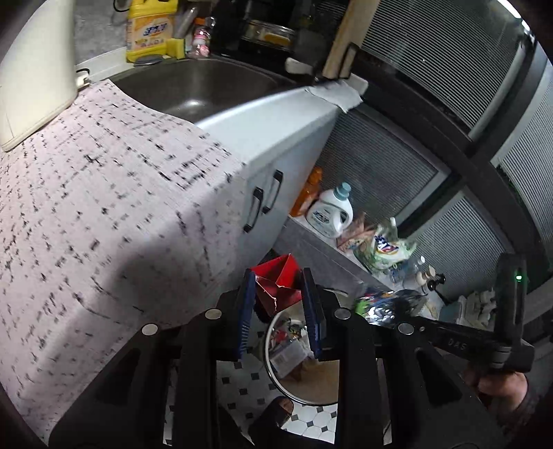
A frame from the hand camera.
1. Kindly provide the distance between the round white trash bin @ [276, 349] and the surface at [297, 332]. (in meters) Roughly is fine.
0.08 m
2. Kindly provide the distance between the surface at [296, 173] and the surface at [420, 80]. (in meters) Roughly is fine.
0.51 m
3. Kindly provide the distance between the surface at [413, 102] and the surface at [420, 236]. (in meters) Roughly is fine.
0.54 m
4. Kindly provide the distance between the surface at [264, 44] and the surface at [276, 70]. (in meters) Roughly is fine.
0.08 m
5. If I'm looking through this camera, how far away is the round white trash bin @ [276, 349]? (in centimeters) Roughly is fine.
48 cm
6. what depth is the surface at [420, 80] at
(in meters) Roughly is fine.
0.43 m
